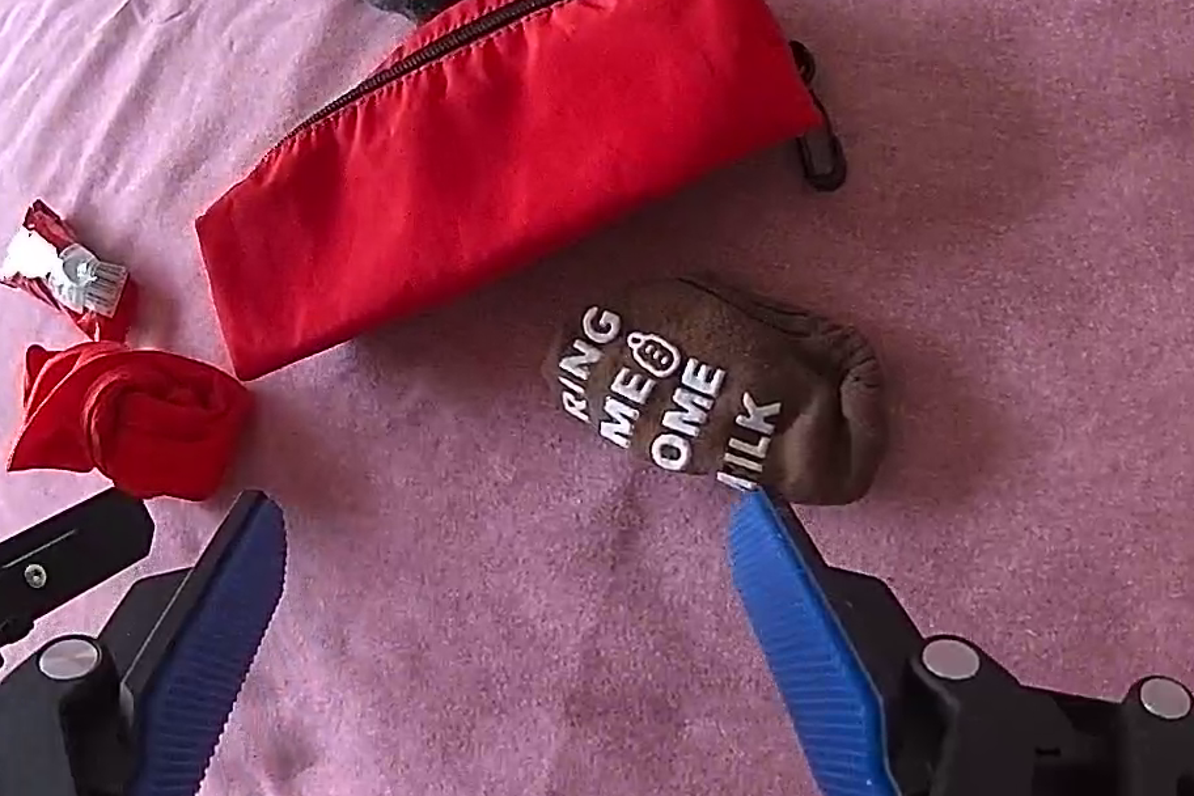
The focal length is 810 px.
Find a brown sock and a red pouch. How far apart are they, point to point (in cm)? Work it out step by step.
Brown sock: at (703, 375), depth ≈ 20.1 cm
Red pouch: at (550, 102), depth ≈ 21.6 cm
Difference in the image plane ≈ 8.3 cm
Depth difference = 21.6 - 20.1 = 1.5 cm
Straight-line distance = √(difference in the image plane² + depth difference²) = √(8.3² + 1.5²) = 8.4 cm
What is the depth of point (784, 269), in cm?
21.8
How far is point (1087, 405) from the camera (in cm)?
17.4
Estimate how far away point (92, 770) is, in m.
0.063
